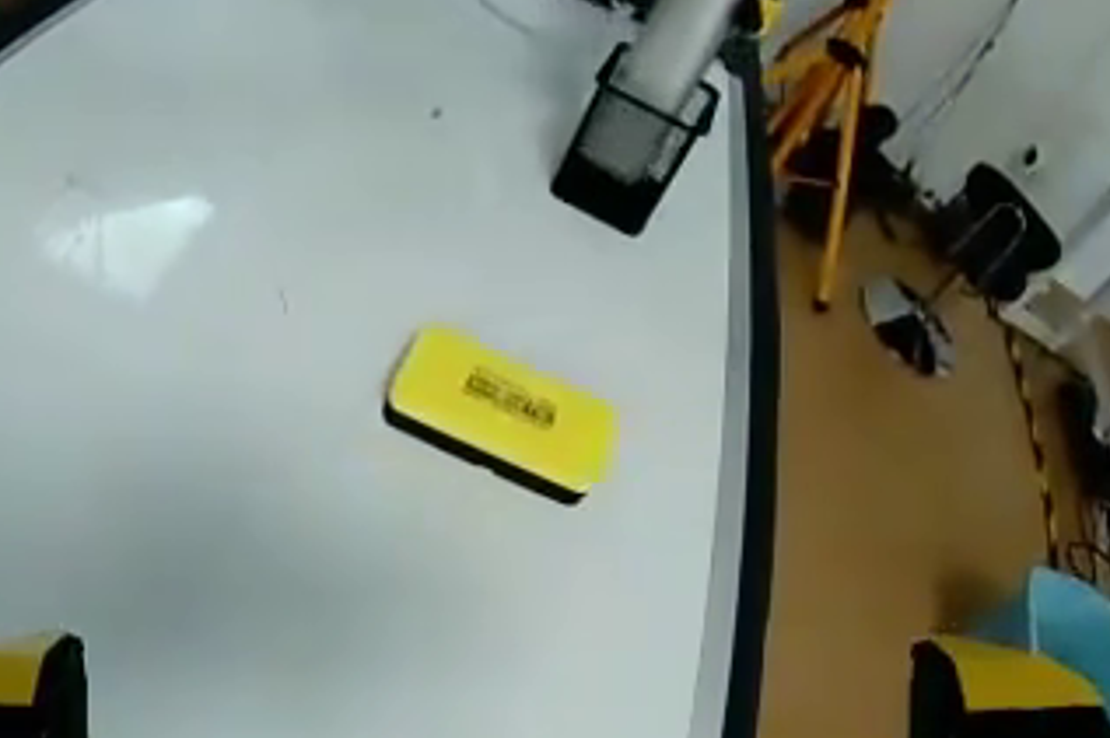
Measured end to end, the yellow eraser located at x=467, y=400 is approximately 0.110 m.
